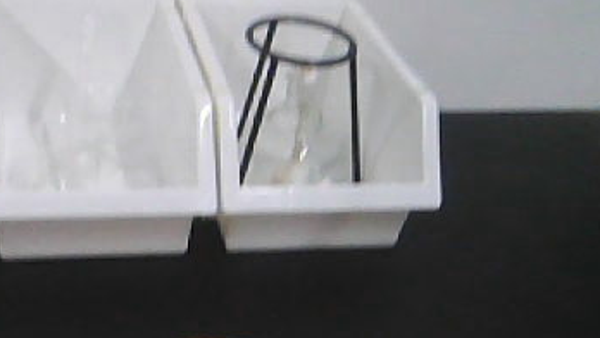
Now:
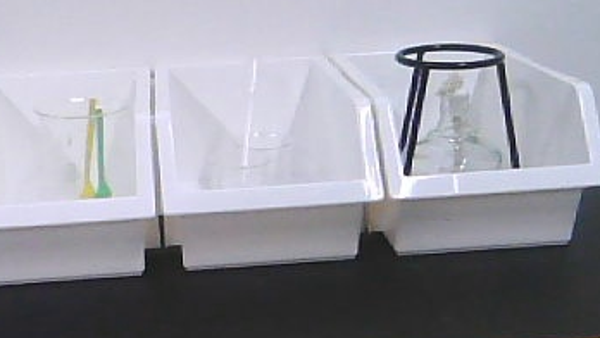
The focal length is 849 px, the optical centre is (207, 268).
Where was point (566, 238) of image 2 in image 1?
[391, 243]
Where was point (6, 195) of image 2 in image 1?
out of view
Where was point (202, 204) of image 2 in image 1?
[18, 208]
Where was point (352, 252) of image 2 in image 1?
[182, 249]
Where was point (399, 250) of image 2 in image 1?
[230, 248]
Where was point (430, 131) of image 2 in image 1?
[274, 110]
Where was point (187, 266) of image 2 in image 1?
[3, 256]
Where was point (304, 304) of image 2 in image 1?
[124, 322]
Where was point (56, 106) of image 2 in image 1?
out of view
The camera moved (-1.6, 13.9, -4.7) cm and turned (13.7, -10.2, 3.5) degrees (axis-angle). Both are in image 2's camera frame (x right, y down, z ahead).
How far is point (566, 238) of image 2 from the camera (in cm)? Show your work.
In image 1: (391, 243)
Lens distortion: small
Corrected for the turn = (391, 243) rotated by (-13.7, 10.2, -3.5) degrees = (568, 436)
Disparity in y = 436 − 238 = 198 px
Pixels from centre = 436 − 268 = 168 px
Depth = (focal length × move down − pixels from centre × move ahead) ÷ disparity = (849 × 13.9 − 168 × (-4.7)) ÷ 198 = (11801.1 − (-789.6)) ÷ 198 = 12590.7 ÷ 198 = 63.6 cm
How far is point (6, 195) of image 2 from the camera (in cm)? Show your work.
In image 1: out of view, so can't triangulate
Depth ≈ 71.3 cm
